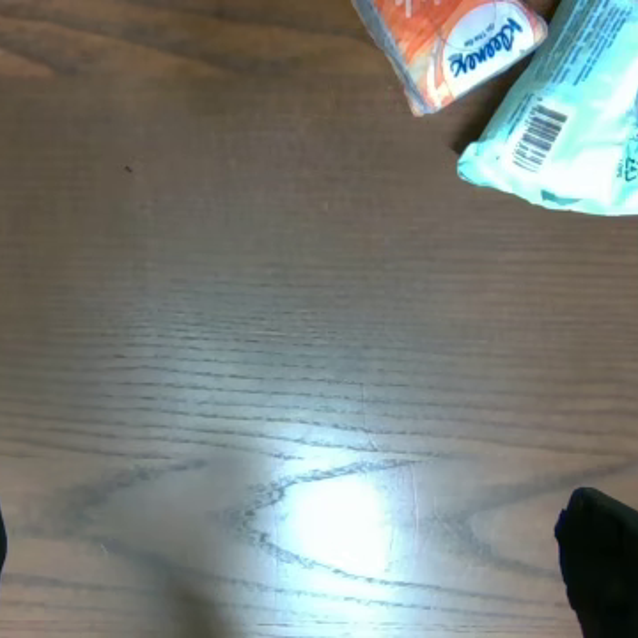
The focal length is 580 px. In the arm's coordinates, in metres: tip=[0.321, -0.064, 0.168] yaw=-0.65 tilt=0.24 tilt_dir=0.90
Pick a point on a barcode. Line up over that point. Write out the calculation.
Barcode: at (544, 121)
Where the gripper would land: (271, 310)
Offset right in the picture ≈ 0.102 m
Offset up in the picture ≈ 0.082 m
Picture right, in the arm's axes = (cos(yaw), sin(yaw)) = (cos(-0.65), sin(-0.65)) = (0.796, -0.605)
Picture up, in the arm's axes = (-sin(yaw), cos(yaw)) = (0.605, 0.796)
Move = offset right * picture right + offset up * picture up = 0.102 * (0.796, -0.605) + 0.082 * (0.605, 0.796) = (0.131, 0.004) m
Target = tip + move = (0.321, -0.064) + (0.131, 0.004) = (0.452, -0.060) m
Distance to move = sqrt(0.131^2 + 0.004^2) = 0.131 m
Lined up to begin with (within 0.02 m)? 0.131 >= 0.02, so no
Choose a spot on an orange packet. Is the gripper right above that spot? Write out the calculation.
Orange packet: at (451, 41)
Where the gripper would land: (271, 310)
Offset right in the picture ≈ 0.064 m
Offset up in the picture ≈ 0.109 m
Picture right, in the arm's axes = (cos(yaw), sin(yaw)) = (cos(-0.65), sin(-0.65)) = (0.796, -0.605)
Picture up, in the arm's axes = (-sin(yaw), cos(yaw)) = (0.605, 0.796)
Move = offset right * picture right + offset up * picture up = 0.064 * (0.796, -0.605) + 0.109 * (0.605, 0.796) = (0.117, 0.048) m
Target = tip + move = (0.321, -0.064) + (0.117, 0.048) = (0.438, -0.016) m
Distance to move = sqrt(0.117^2 + 0.048^2) = 0.126 m
Lined up (within 0.02 m)? 0.126 >= 0.02, so no
